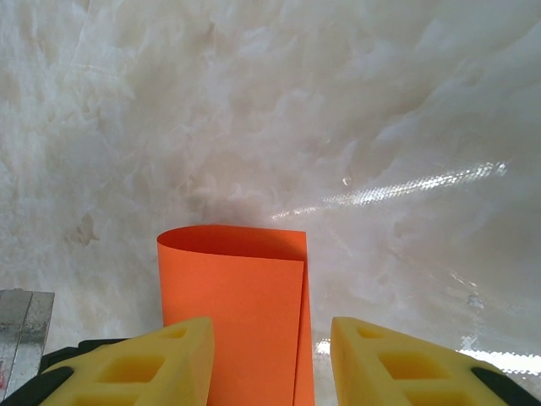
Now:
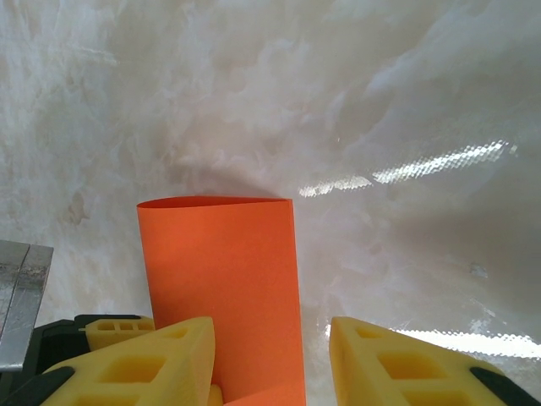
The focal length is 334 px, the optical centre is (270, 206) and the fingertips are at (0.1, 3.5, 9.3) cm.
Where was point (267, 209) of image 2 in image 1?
[282, 239]
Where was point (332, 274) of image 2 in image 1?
[342, 302]
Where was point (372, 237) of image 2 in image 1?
[379, 269]
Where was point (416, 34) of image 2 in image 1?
[420, 96]
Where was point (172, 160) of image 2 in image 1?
[188, 190]
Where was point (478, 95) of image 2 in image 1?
[473, 151]
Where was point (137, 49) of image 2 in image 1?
[157, 86]
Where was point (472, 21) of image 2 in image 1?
[468, 90]
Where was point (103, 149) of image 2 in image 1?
[117, 175]
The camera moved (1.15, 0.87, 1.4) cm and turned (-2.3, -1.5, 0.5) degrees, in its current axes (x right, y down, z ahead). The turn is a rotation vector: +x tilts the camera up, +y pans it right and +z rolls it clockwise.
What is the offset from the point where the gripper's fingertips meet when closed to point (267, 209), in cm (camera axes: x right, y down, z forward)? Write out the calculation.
Match in image 1: (282, 239)
Lens distortion: small
Without the rotation = (282, 239) rotated by (2.3, 1.5, -0.5) degrees = (291, 225)
Shift in x = 291 − 267 = 24 px
Pixels from centre = 291 − 270 = 21 px
Depth = (focal length × move right − pixels from centre × move ahead) ÷ shift = (334 × 1.15 − 21 × 1.4) ÷ 24 = (384.1 − 29.4) ÷ 24 = 354.7 ÷ 24 = 14.8 cm
Right of the camera = (x − centre x) × depth ÷ focal length = (267 − 270) × 14.8 ÷ 334 = -0.1 cm
Down from the camera = (y − centre y) × depth ÷ focal length = (209 − 206) × 14.8 ÷ 334 = 0.1 cm
From the fingertips = (right, down, depth) − fingertips = (-0.1, 0.1, 14.8) − (0.1, 3.5, 9.3) = (-0.2, -3.4, 5.5) cm
Would the fingertips close on that exact spot? no
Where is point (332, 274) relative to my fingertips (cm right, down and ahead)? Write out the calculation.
Match in image 1: (342, 302)
Lens distortion: small
Without the rotation = (342, 302) rotated by (2.3, 1.5, -0.5) degrees = (351, 288)
Shift in x = 351 − 332 = 19 px
Pixels from centre = 351 − 270 = 81 px
Depth = (focal length × move right − pixels from centre × move ahead) ÷ shift = (334 × 1.15 − 81 × 1.4) ÷ 19 = (384.1 − 113.4) ÷ 19 = 270.7 ÷ 19 = 14.2 cm
Right of the camera = (x − centre x) × depth ÷ focal length = (332 − 270) × 14.2 ÷ 334 = 2.6 cm
Down from the camera = (y − centre y) × depth ÷ focal length = (274 − 206) × 14.2 ÷ 334 = 2.9 cm
From the fingertips = (right, down, depth) − fingertips = (2.6, 2.9, 14.2) − (0.1, 3.5, 9.3) = (2.5, -0.6, 4.9) cm
Would the fingertips close on that exact spot? no
